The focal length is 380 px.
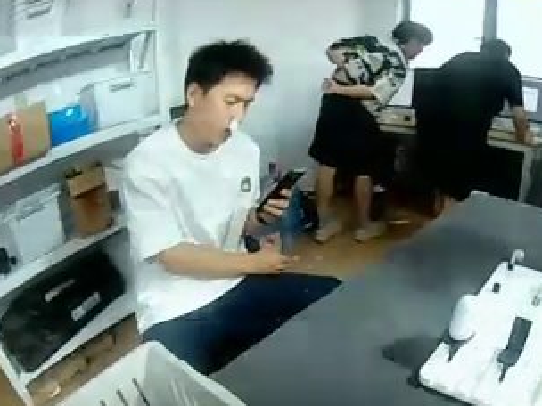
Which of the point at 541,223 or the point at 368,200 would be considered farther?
the point at 368,200

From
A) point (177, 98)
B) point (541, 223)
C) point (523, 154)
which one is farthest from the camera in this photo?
point (177, 98)

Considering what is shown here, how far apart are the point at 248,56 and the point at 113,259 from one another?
1459 mm

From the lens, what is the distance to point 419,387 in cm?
30.8

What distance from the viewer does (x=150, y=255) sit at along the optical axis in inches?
37.60

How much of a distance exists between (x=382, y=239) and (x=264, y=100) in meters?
1.364

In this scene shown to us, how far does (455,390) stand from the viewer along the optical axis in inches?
11.16

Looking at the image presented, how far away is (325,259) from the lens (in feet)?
7.318

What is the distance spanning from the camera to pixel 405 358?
352 millimetres

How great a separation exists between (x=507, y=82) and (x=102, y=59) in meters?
2.233

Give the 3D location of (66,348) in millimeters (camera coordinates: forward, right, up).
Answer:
(1528, -1030, -587)

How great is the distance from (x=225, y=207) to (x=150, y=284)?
30.4 centimetres

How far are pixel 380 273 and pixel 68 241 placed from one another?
5.056 ft

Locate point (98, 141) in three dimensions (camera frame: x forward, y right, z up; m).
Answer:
(1.568, -0.788, 0.314)

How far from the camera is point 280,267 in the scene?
1.110 metres

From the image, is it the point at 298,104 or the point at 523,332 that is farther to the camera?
the point at 298,104

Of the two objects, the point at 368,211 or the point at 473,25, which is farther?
the point at 473,25

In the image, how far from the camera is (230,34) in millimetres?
2459

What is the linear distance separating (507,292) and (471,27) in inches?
125.36

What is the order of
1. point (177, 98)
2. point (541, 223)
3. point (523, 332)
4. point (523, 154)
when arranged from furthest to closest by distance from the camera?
point (177, 98), point (523, 154), point (541, 223), point (523, 332)

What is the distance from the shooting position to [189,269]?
993 mm

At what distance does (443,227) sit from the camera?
66.9cm

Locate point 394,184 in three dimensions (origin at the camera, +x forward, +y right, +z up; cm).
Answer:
(317.0, 106.5, 18.3)
